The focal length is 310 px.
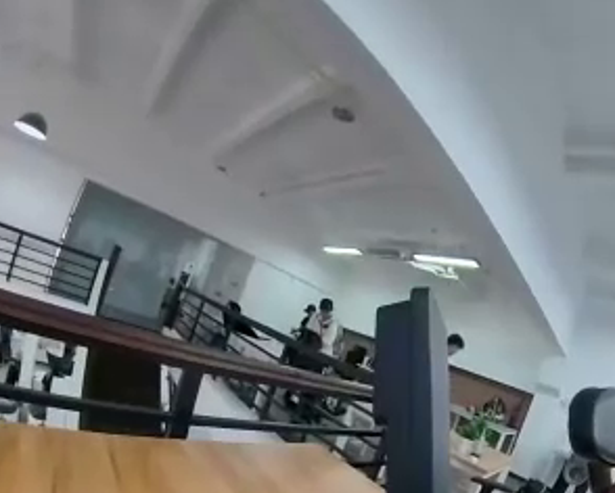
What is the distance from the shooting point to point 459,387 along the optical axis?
4526 mm

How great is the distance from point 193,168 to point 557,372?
7205 mm

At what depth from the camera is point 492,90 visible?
1703 mm

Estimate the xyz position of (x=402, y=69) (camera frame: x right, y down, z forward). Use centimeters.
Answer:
(33.0, -73.2, 126.7)

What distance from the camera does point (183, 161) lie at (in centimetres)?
630.0

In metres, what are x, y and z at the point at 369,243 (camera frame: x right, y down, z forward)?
(1.164, -0.087, 6.247)

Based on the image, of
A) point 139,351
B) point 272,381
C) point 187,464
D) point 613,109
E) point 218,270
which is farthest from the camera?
point 218,270

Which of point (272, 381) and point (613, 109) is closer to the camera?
point (272, 381)

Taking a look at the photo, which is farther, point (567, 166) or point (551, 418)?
point (551, 418)

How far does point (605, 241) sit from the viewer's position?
8.985 ft

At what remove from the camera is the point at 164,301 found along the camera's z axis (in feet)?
21.090

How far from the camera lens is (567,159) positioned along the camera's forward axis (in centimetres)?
236.4

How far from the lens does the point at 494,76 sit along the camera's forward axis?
1713 millimetres

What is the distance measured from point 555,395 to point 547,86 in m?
4.061

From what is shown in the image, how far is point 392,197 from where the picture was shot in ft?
15.358

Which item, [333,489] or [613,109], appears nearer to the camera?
[333,489]

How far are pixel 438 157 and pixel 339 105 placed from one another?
164.3 cm

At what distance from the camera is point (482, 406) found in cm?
404.5

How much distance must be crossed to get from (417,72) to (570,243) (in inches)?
112.68

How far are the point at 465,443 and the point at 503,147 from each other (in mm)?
1916

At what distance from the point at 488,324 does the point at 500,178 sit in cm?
384.7

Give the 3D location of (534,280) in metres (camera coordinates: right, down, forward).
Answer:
(1.845, 0.173, 2.204)

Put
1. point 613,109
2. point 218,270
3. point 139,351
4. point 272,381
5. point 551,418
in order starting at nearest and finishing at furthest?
point 139,351 → point 272,381 → point 613,109 → point 551,418 → point 218,270
